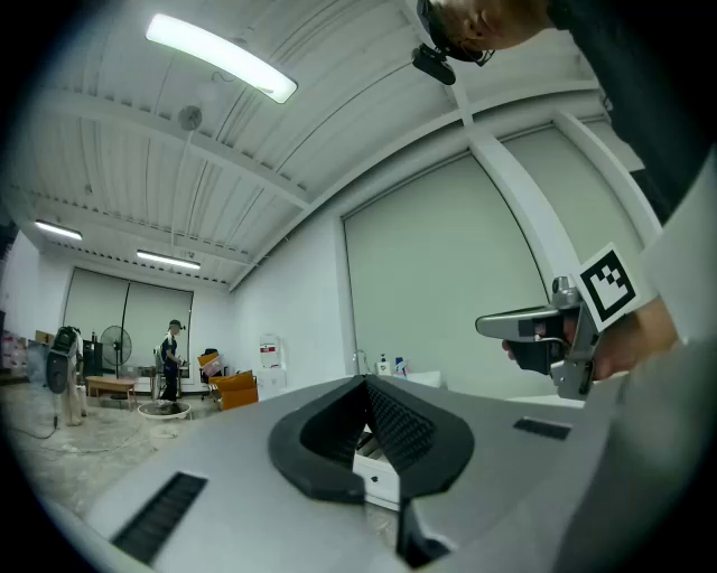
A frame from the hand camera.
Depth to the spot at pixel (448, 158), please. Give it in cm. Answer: About 125.9 centimeters.
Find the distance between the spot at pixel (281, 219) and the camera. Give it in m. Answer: It's about 2.274 meters away.
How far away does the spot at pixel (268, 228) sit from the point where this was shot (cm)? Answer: Somewhere near 239.9 centimeters.
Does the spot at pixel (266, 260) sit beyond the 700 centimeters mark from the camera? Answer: no
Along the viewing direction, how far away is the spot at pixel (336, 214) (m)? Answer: 1.927 meters from the camera.
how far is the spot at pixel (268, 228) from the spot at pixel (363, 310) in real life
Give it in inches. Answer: Straight line: 80.8 inches.
